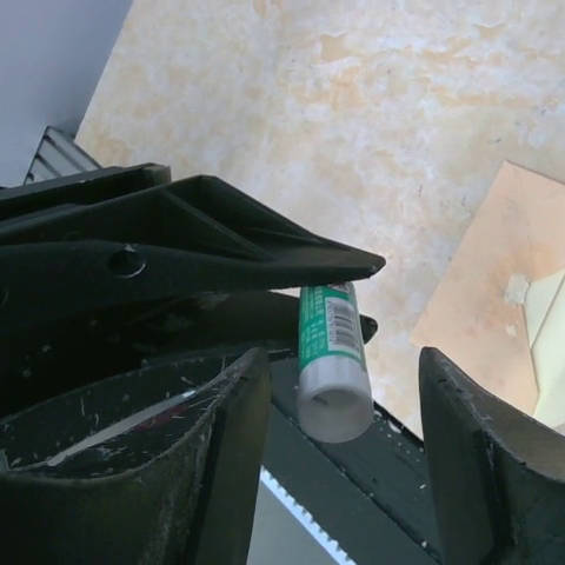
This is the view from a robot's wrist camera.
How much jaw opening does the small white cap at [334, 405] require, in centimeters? From the image, the width of the small white cap at [334, 405] is estimated at 1.8 centimetres.
